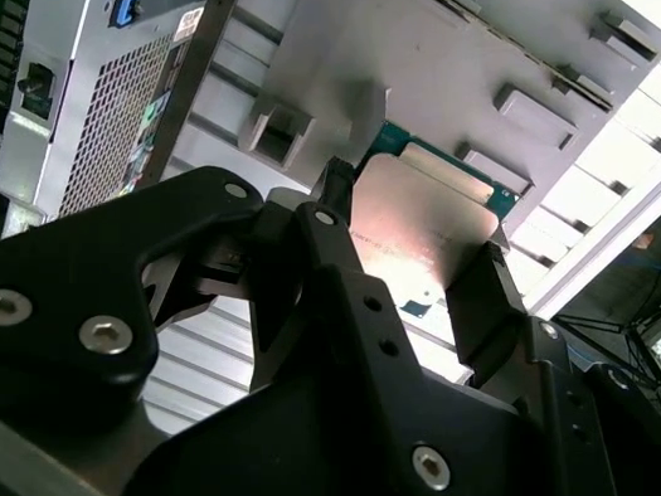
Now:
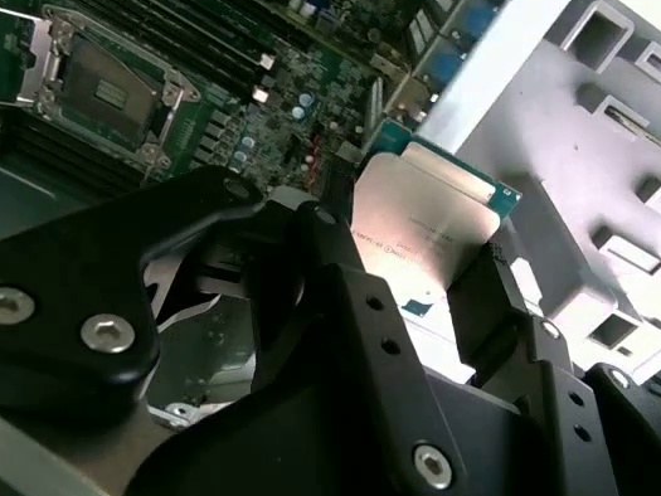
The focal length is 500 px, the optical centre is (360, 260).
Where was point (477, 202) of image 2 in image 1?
moved
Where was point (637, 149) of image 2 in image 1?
[486, 48]
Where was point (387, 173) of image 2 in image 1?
moved
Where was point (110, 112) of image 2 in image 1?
out of view
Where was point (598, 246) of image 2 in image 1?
hidden
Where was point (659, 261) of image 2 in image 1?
[528, 183]
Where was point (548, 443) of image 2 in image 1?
on the gripper
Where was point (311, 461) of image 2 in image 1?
on the gripper
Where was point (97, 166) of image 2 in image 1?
out of view
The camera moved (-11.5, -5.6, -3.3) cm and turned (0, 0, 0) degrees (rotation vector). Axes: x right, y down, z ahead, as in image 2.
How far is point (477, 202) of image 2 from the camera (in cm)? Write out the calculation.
Match in image 1: it moved, so can't triangulate
Depth by eye ≈ 14.2 cm
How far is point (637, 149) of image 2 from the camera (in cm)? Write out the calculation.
Match in image 1: (486, 48)
Lens distortion: small
Without the rotation = (486, 48) rotated by (0, 0, 0) degrees = (486, 48)
Parallax in x = 486 − 637 = -151 px
Pixels from centre = 486 − 360 = 126 px
Depth = (focal length × move right − pixels from centre × move ahead) / parallax = (500 × (-11.5) − 126 × (-3.3)) / (-151) = (-5750 − (-415.8)) / (-151) = -5334.2 / (-151) = 35.3 cm
